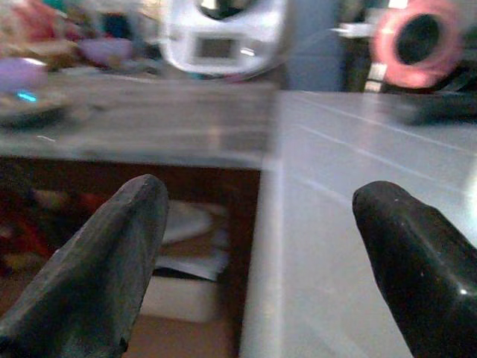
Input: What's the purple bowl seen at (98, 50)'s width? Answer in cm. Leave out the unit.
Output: 7.3
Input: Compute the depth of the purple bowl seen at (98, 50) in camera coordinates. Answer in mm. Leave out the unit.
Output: 847
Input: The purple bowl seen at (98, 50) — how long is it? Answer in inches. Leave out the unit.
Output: 5.3
